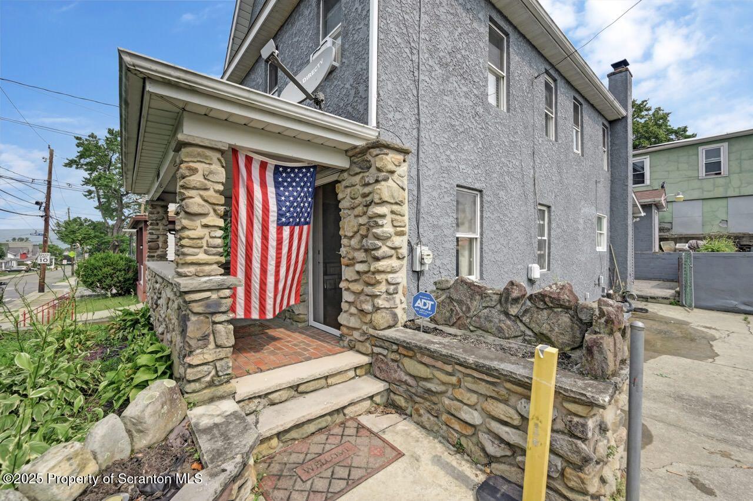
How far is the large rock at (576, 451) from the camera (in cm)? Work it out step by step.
Edge pixels: (550, 435), (595, 460)
Actual size ≈ 29.4 cm
Size in pixels = √((595 − 550)² + (460 − 435)²) = 51 px
Focal length ≈ 290 px
Depth = focal length × actual size ÷ size in pixels = 290 × 29.4 ÷ 51 = 167.2 cm
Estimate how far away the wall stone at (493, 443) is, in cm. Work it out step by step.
Edge pixels: (478, 435), (512, 454)
Actual size ≈ 26.4 cm
Size in pixels = √((512 − 478)² + (454 − 435)²) = 39 px
Depth = focal length × actual size ÷ size in pixels = 290 × 26.4 ÷ 39 = 196.3 cm
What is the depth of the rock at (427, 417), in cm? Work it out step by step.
Edge pixels: (411, 409), (440, 430)
Actual size ≈ 29.3 cm
Size in pixels = √((440 − 411)² + (430 − 409)²) = 36 px
Depth = focal length × actual size ÷ size in pixels = 290 × 29.3 ÷ 36 = 236.0 cm
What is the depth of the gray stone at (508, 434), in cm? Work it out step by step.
Edge pixels: (485, 424), (526, 441)
Actual size ≈ 29.4 cm
Size in pixels = √((526 − 485)² + (441 − 424)²) = 44 px
Depth = focal length × actual size ÷ size in pixels = 290 × 29.4 ÷ 44 = 193.8 cm
